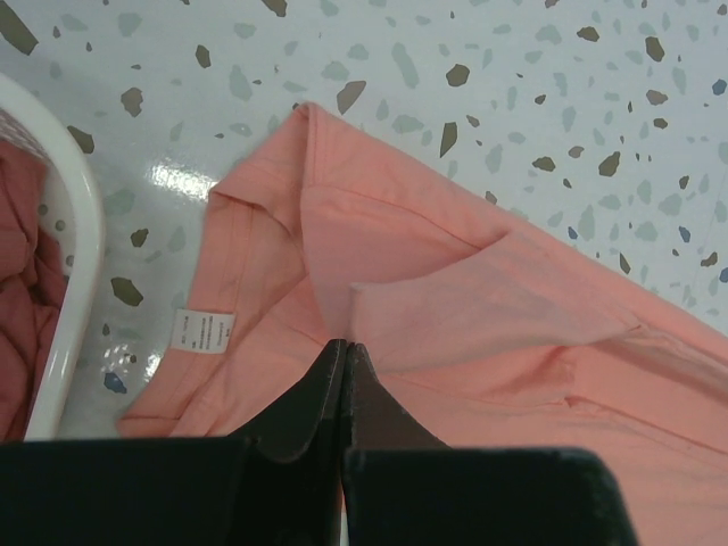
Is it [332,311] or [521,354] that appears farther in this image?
[521,354]

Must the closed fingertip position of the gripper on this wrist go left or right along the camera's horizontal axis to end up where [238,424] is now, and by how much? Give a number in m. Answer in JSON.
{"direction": "left", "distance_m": 0.076}

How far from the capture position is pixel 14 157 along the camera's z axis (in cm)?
22.7

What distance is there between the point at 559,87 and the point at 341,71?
0.165 meters

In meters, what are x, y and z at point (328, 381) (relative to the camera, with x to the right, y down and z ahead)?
(-0.010, 0.025, 0.104)

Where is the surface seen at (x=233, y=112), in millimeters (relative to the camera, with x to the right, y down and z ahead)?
(-86, -103, 275)

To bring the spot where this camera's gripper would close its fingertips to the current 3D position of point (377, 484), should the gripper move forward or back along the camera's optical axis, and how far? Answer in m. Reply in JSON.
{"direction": "back", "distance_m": 0.117}

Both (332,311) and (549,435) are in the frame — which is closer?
(332,311)

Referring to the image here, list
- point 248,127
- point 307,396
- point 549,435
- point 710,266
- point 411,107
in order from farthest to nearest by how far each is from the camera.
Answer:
point 710,266
point 549,435
point 411,107
point 248,127
point 307,396

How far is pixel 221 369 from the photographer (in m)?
0.277

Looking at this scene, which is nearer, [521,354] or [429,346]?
[429,346]

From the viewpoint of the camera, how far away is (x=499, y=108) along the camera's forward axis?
0.318 meters

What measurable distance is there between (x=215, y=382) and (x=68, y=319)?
0.112 metres

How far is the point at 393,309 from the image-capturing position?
284 mm

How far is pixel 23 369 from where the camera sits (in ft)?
0.729

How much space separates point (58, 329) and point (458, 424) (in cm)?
25.0

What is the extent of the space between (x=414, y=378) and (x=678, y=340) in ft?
0.671

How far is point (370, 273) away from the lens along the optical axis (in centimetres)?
28.9

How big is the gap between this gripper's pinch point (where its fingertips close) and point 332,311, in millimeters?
139

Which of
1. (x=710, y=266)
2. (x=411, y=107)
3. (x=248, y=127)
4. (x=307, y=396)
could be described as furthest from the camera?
(x=710, y=266)

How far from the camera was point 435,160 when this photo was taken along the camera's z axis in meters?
0.307

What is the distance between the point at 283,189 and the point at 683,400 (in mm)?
361

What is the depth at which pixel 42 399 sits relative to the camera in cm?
17.8

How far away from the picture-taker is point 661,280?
35.7 centimetres

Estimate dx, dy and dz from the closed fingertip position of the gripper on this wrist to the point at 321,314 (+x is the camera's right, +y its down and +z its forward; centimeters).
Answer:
(-2.4, 0.0, 14.2)

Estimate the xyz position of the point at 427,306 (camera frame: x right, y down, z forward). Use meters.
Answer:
(0.036, 0.019, 0.288)

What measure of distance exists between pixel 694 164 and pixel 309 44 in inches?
12.63
